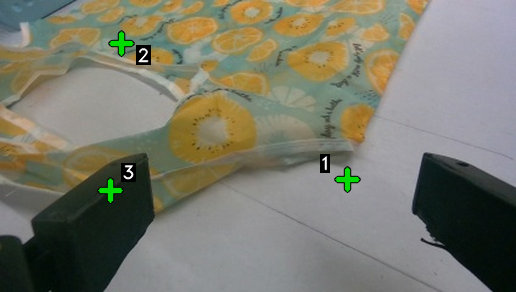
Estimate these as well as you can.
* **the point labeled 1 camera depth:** 15.5 centimetres
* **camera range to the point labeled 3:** 6.5 centimetres
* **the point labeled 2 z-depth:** 26.9 centimetres
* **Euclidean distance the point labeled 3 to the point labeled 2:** 25.6 centimetres
